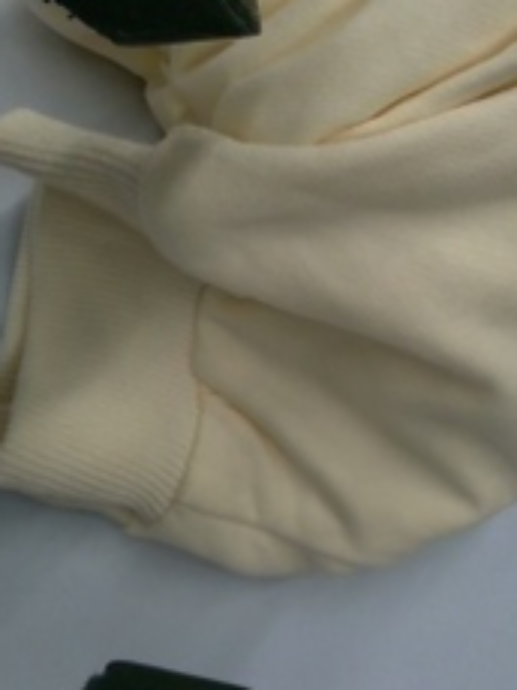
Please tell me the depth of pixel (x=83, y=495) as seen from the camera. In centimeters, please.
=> 12.7 cm
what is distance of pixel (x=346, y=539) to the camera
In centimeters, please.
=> 14.5 cm
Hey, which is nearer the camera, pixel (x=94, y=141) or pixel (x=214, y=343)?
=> pixel (x=94, y=141)
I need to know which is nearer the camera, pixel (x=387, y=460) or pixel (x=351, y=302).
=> pixel (x=351, y=302)
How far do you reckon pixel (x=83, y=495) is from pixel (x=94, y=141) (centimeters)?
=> 6.7 cm
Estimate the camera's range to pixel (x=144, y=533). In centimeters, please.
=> 14.0 cm
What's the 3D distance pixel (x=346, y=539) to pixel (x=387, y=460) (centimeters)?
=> 2.0 cm
